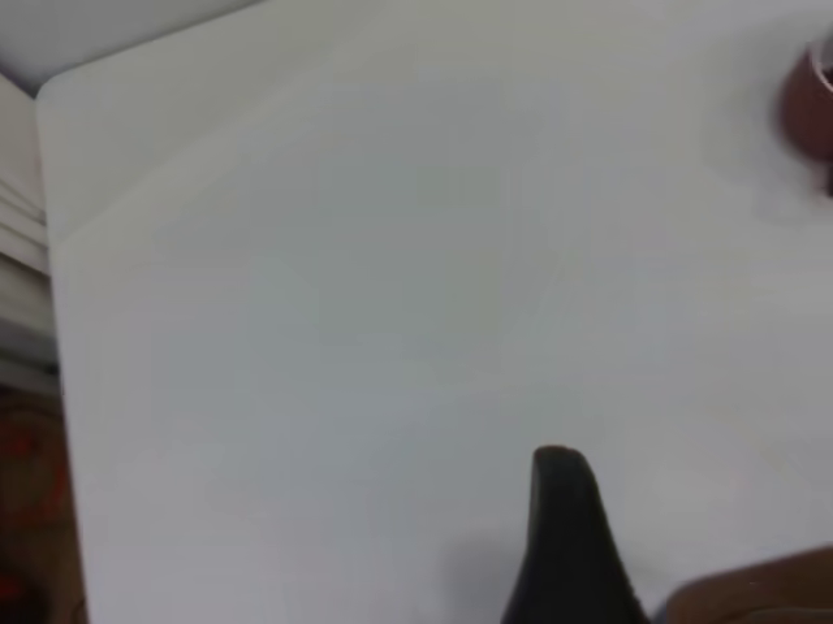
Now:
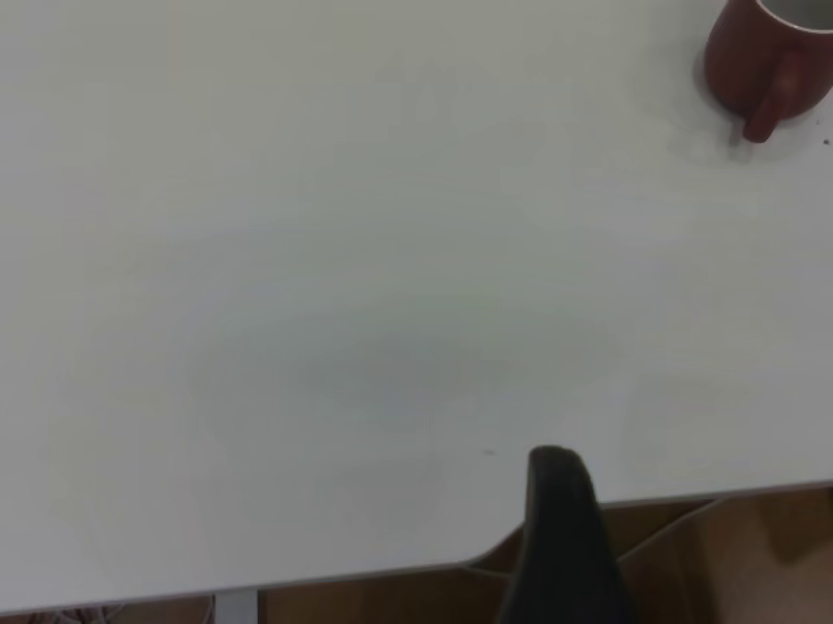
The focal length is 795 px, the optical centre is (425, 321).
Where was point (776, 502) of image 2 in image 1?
out of view
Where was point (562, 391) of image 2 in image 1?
[690, 475]
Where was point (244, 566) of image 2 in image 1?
out of view
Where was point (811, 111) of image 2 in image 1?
out of view
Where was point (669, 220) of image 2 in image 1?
[764, 288]
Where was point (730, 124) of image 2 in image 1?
[811, 171]
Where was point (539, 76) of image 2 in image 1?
[617, 158]
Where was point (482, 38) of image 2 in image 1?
[556, 129]
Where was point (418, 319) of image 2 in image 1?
[551, 428]
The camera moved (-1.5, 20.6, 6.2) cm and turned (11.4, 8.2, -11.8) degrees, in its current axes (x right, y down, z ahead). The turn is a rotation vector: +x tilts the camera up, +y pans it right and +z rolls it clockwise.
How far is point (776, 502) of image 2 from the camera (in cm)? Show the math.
Match in image 1: out of view, so can't triangulate
Depth ≈ 127.8 cm
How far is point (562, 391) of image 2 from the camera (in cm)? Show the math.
Match in image 1: (690, 475)
Lens distortion: small
With the camera's turn undone = (690, 475) rotated by (-11.4, -8.2, 11.8) degrees = (528, 681)
Parallax in y = 681 - 391 = 290 px
Pixels from centre = 681 - 321 = 360 px
Depth = (focal length · move down - pixels from centre · move ahead) / parallax = (795 · 20.6 - 360 · 6.2) / 290 = (16377 - 2232) / 290 = 14145 / 290 = 48.8 cm
